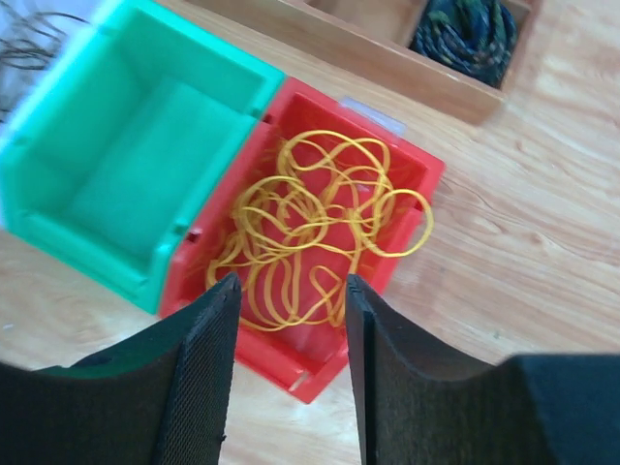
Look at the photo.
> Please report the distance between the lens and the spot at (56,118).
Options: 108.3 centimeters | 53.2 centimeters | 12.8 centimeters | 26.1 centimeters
26.1 centimeters
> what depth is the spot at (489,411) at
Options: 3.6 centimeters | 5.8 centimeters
3.6 centimeters
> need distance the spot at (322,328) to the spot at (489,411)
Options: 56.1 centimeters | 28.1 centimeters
28.1 centimeters
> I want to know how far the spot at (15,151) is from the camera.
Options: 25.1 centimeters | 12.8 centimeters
25.1 centimeters
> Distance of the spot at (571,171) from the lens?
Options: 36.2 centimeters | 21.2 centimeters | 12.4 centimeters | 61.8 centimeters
36.2 centimeters
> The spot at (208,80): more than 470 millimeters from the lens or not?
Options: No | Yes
No
